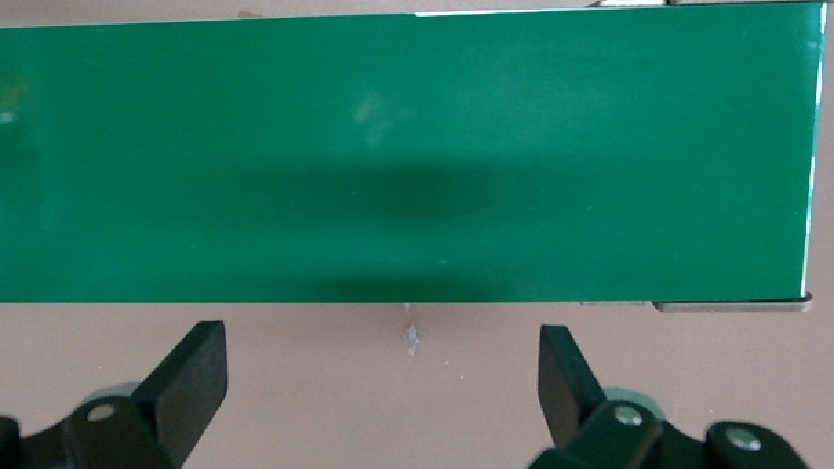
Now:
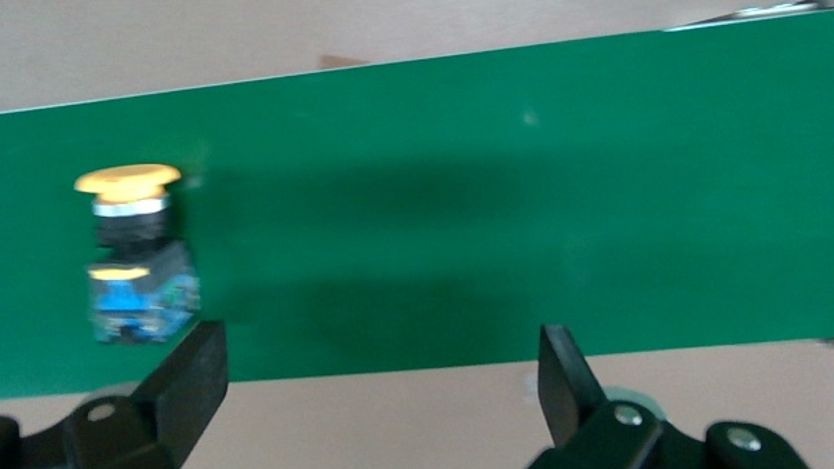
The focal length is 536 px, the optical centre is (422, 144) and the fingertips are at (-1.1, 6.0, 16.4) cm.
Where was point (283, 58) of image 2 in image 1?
[204, 10]
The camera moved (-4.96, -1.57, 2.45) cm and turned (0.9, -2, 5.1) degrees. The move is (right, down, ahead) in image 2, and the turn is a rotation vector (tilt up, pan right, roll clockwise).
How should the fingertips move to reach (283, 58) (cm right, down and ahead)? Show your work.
Match in image 1: (204, 10)
Lens distortion: small
Without the rotation = (204, 10) rotated by (-0.9, 2, -5.1) degrees = (216, 39)
Disparity in x = 216 - 283 = -67 px
Pixels from centre = 216 - 422 = -206 px
Depth = (focal length * move right - pixels from centre * move ahead) / disparity = (536 * (-4.96) - (-206) * 2.45) / (-67) = (-2658.56 - (-504.7)) / (-67) = -2153.86 / (-67) = 32.1 cm
Right of the camera = (x - centre x) * depth / focal length = (283 - 422) * 32.1 / 536 = -8.3 cm
Down from the camera = (y - centre y) * depth / focal length = (58 - 144) * 32.1 / 536 = -5.2 cm
From the fingertips = (right, down, depth) - fingertips = (-8.3, -5.2, 32.1) - (-1.1, 6.0, 16.4) = (-7.2, -11.2, 15.7) cm
Would the fingertips close on that exact spot? no
